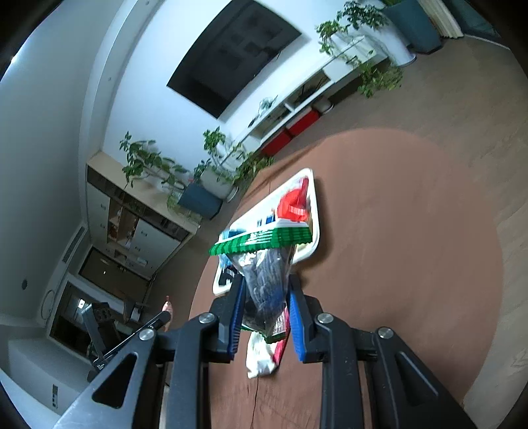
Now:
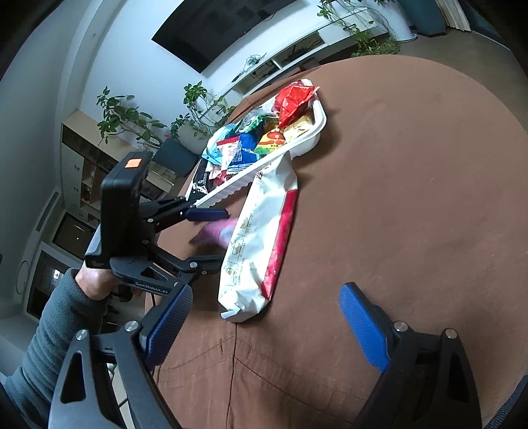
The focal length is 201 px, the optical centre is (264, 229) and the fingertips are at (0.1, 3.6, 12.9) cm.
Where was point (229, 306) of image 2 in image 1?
[252, 369]
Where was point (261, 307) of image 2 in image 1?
[272, 369]
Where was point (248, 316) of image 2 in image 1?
[264, 374]
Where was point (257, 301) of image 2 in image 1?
[270, 366]
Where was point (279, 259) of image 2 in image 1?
[284, 341]
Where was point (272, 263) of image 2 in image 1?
[279, 344]
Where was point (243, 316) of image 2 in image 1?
[261, 374]
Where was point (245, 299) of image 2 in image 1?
[262, 366]
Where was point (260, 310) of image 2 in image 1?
[271, 371]
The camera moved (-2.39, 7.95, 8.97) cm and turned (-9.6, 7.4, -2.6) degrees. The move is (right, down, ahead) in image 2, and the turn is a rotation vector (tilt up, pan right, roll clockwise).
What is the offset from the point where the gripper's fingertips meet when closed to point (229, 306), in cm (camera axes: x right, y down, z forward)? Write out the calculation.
Same point in image 1: (252, 369)
Lens distortion: too large to triangulate
Depth by eye ~ 14.2 cm
Right of the camera ~ -2.6 cm
Down from the camera ~ 5.7 cm
Offset = (right, down, depth) - fingertips = (-2.6, 5.7, 14.2) - (0.1, 3.6, 12.9) = (-2.7, 2.1, 1.3) cm
Between the fingers? no
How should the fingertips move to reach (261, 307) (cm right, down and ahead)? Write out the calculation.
Same point in image 1: (272, 369)
Lens distortion: too large to triangulate
Depth by eye ~ 14.9 cm
Right of the camera ~ -0.3 cm
Down from the camera ~ 6.0 cm
Offset = (right, down, depth) - fingertips = (-0.3, 6.0, 14.9) - (0.1, 3.6, 12.9) = (-0.4, 2.4, 2.0) cm
Between the fingers? no
